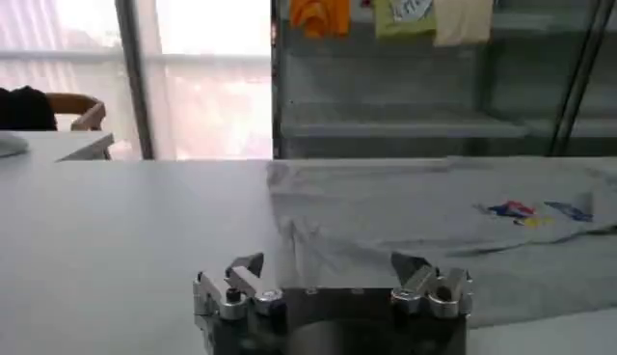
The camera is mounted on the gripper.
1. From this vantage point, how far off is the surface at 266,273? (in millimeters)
About 277 millimeters from the camera.
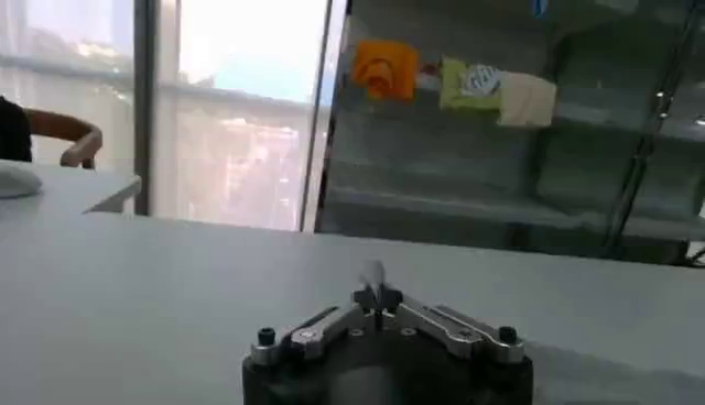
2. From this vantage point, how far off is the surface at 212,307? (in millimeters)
About 321 millimeters from the camera.
